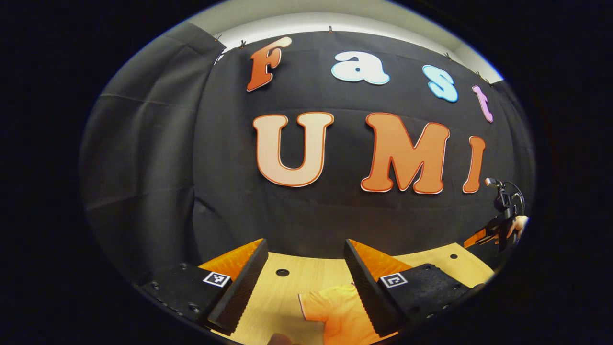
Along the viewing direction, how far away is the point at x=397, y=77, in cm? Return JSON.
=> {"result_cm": 38.8}
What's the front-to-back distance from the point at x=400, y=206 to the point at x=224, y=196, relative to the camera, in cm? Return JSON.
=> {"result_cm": 9.4}
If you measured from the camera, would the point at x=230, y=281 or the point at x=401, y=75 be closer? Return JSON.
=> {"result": "point at x=230, y=281"}
